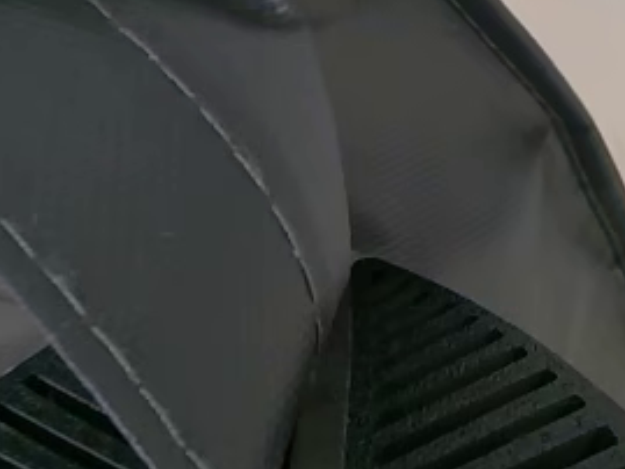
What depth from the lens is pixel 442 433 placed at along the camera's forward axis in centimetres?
8.9

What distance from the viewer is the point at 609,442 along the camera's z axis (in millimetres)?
84

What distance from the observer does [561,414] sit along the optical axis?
89mm

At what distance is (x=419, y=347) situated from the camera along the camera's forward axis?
10.2cm

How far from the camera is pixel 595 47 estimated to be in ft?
1.527

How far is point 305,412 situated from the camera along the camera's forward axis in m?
0.094

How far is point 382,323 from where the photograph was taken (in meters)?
0.108

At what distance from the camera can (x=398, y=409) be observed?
0.092 meters
